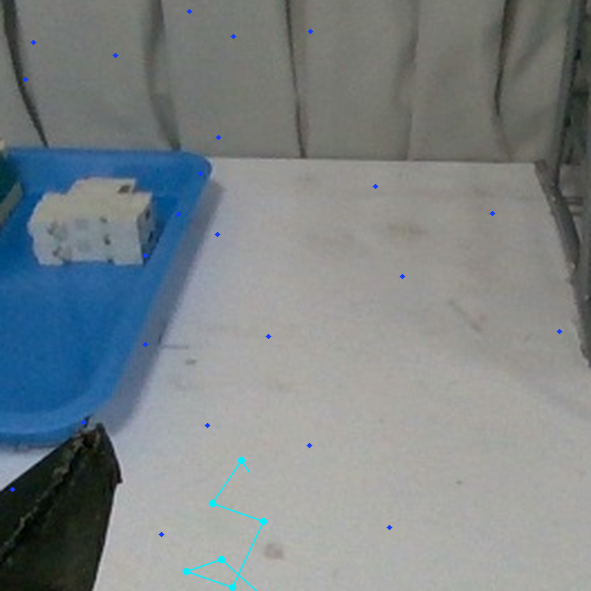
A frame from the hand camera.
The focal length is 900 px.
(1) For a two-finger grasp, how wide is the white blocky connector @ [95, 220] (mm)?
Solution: About 85 millimetres
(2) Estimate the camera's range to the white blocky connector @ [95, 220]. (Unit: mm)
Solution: About 614 millimetres
